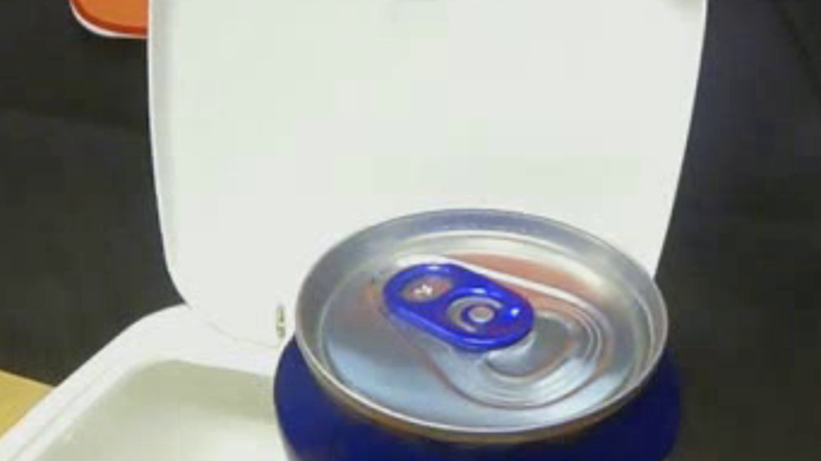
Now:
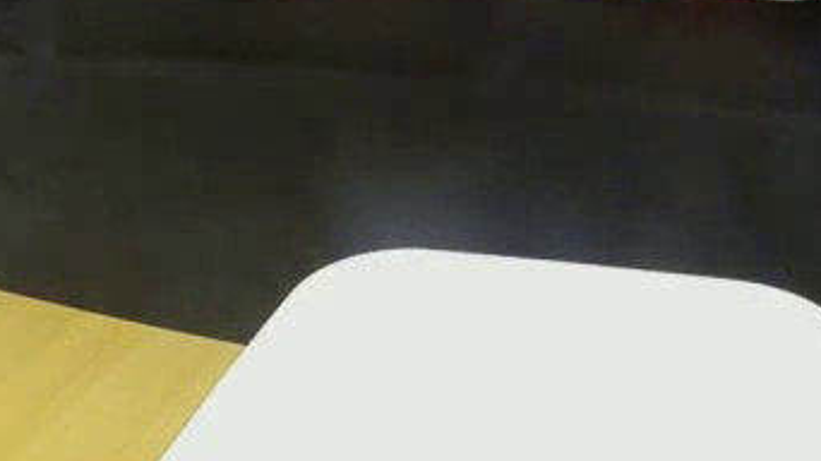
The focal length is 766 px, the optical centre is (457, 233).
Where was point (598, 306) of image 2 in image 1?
hidden
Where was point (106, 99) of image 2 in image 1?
out of view
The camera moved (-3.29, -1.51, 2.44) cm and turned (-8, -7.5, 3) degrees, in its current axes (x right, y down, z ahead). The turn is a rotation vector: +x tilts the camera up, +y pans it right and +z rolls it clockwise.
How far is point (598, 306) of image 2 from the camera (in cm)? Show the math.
Same point in image 1: hidden, so can't triangulate
Estimated depth: about 27.0 cm
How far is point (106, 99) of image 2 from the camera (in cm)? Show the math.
Same point in image 1: out of view, so can't triangulate
Estimated depth: about 48.7 cm
